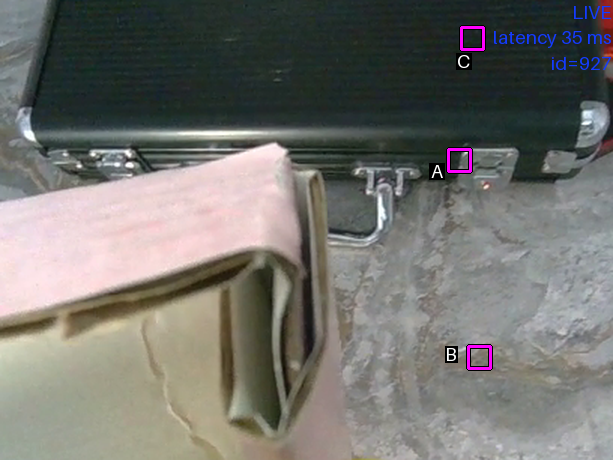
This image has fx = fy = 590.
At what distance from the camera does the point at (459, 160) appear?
11.4 inches
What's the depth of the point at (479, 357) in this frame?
11.5 inches
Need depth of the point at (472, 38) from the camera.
11.3 inches
